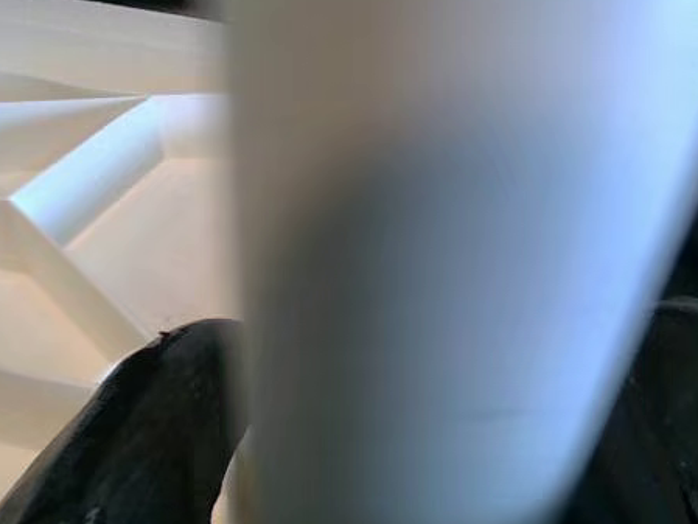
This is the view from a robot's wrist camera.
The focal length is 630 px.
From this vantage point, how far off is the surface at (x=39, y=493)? About 60 mm from the camera.
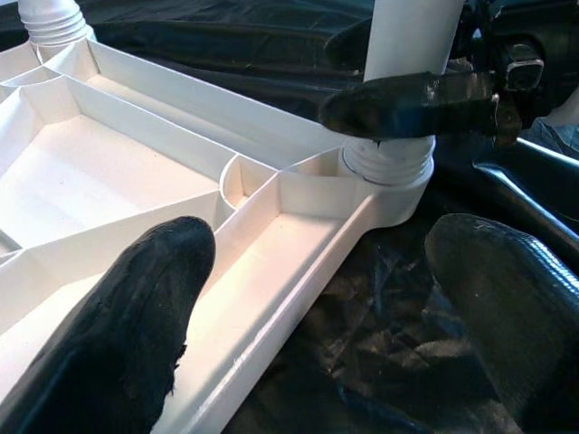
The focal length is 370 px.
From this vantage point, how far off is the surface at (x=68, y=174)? About 216 mm from the camera.
